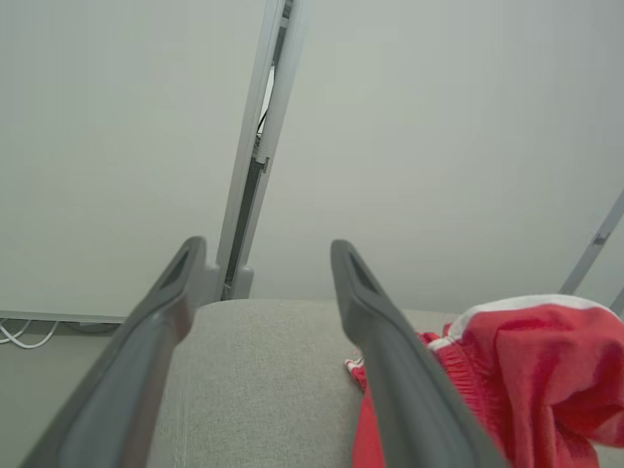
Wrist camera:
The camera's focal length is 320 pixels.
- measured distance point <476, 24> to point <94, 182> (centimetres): 80.4
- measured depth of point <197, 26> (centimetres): 50.4
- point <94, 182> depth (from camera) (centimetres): 54.8
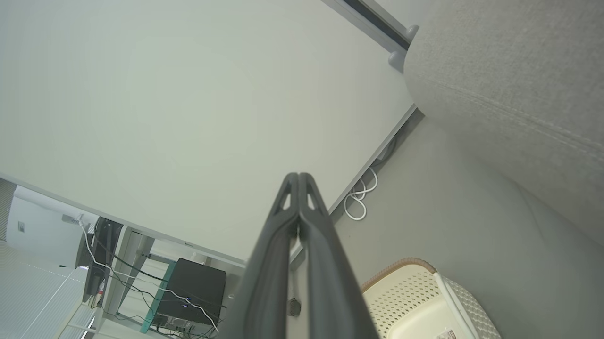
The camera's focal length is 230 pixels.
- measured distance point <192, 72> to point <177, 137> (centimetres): 20.9
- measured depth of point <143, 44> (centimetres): 58.6
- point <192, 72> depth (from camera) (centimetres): 63.2
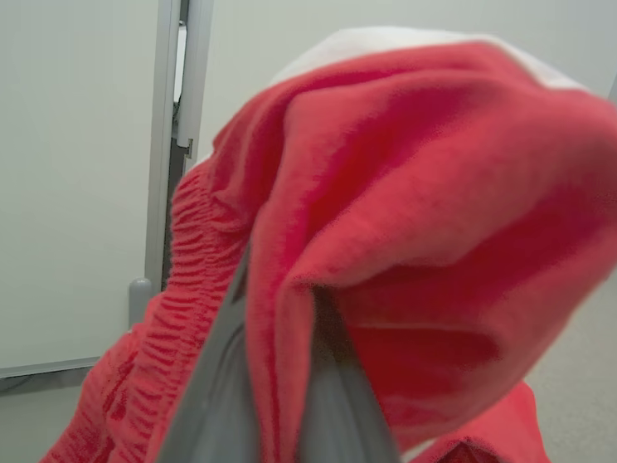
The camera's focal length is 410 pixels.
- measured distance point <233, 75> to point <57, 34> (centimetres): 25.4
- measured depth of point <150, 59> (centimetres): 58.4
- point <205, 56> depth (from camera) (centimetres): 61.5
